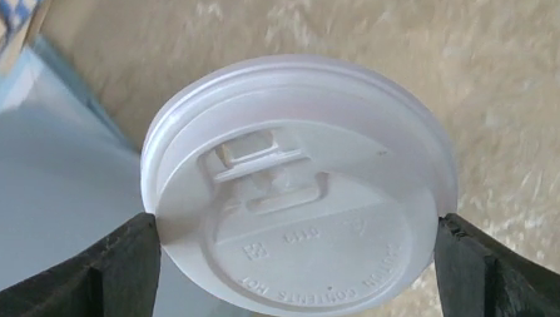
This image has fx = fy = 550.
Question: Of the spot at (74, 169) and the spot at (445, 64), which sits deeper in the scene?
A: the spot at (445, 64)
B: the spot at (74, 169)
Answer: B

Question: What's the camera's distance to the round white plastic lid at (300, 184)?
A: 14.1 centimetres
B: 47.0 centimetres
C: 31.5 centimetres
D: 21.1 centimetres
Answer: A

Question: what depth is the spot at (181, 207) at
A: 22.0 centimetres
B: 14.5 centimetres
Answer: B

Question: Give me the direct distance from the spot at (239, 192) to the round white plastic lid at (300, 184).
Answer: 1.6 centimetres.

Question: I'd like the distance from the camera to the spot at (78, 261).
A: 20.9 centimetres
B: 10.9 centimetres
C: 5.7 centimetres
D: 40.0 centimetres
Answer: B

